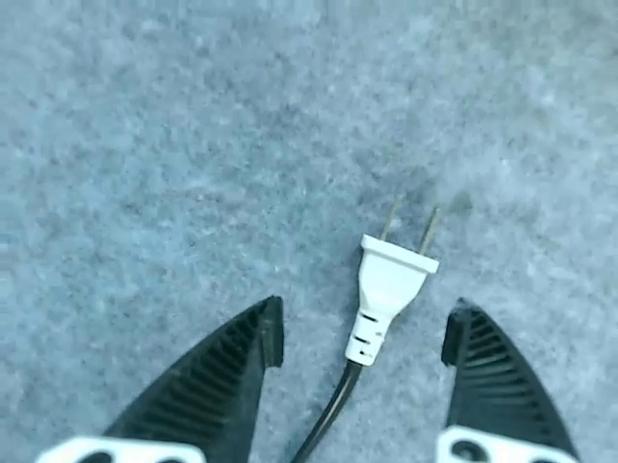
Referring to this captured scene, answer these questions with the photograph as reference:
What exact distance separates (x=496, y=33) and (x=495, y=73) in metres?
0.013

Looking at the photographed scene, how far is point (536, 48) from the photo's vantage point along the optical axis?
13.7 centimetres

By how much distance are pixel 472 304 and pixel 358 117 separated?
0.229 ft

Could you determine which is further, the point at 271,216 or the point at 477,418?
the point at 271,216

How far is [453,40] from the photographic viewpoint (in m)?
0.138

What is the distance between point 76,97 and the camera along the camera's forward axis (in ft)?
0.471

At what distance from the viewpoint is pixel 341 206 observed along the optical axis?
14.0 cm

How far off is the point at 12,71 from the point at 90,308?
0.273 feet

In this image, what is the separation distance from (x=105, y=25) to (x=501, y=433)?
0.160 meters

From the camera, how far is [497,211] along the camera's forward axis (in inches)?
5.41

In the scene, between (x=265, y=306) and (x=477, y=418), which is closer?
(x=477, y=418)

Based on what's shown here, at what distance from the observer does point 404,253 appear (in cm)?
12.8

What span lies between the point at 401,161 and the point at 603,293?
0.247 feet

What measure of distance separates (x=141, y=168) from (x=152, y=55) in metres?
0.037

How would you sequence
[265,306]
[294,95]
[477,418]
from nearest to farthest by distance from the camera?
[477,418], [265,306], [294,95]

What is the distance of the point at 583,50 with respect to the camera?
13.6 centimetres

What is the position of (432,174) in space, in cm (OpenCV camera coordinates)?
(3.5, -1.8, 13.8)

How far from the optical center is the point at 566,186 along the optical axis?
0.448 feet

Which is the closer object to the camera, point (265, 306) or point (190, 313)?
point (265, 306)

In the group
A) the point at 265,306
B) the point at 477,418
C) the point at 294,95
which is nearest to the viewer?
the point at 477,418

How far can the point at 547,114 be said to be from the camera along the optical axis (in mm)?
137

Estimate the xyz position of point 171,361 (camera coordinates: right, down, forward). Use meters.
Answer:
(-0.049, 0.042, 0.143)

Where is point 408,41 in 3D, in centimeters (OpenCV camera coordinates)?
(2.8, -6.0, 13.9)
